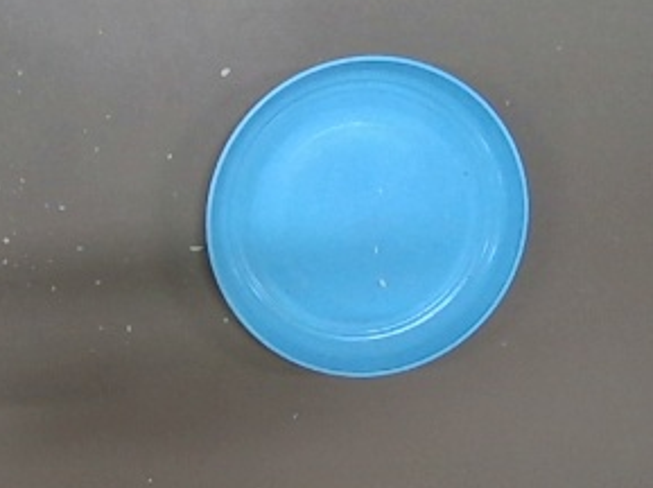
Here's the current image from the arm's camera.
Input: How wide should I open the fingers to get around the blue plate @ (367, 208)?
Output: 7.9 in.
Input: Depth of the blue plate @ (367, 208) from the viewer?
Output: 21.9 in.
